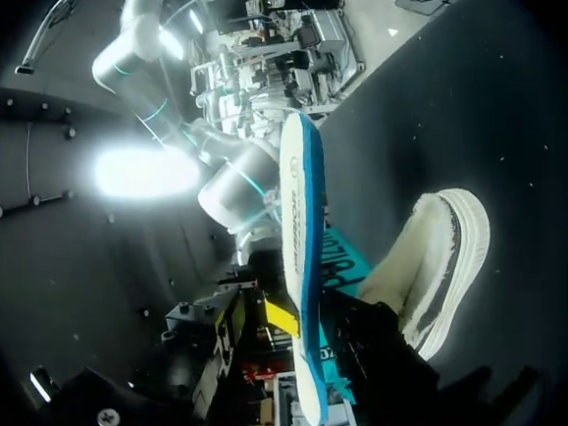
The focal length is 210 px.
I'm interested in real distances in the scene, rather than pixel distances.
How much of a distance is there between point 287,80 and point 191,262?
3332 mm

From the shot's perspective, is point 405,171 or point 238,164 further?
point 238,164

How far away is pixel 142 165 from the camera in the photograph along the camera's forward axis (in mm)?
1934

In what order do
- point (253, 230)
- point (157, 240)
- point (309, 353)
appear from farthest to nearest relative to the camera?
point (157, 240) > point (253, 230) > point (309, 353)

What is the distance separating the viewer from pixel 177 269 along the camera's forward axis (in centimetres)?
275.2

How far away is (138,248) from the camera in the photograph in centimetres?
206.4

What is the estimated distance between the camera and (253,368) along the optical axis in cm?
186.6

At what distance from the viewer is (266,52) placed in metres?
1.545

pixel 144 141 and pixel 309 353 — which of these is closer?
pixel 309 353

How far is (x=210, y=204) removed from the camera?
352 millimetres

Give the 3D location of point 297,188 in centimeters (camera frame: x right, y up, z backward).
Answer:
(0.7, 1.2, -10.5)

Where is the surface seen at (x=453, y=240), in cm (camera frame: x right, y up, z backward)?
(12.8, -2.0, -11.6)

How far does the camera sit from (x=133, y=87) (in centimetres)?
34.8

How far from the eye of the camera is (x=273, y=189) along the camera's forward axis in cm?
38.1

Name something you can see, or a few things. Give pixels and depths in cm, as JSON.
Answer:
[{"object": "insole", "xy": [302, 219], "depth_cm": 9.4}]

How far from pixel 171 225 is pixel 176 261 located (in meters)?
0.559

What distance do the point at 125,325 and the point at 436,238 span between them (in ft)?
8.543

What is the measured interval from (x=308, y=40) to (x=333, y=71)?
0.468 metres
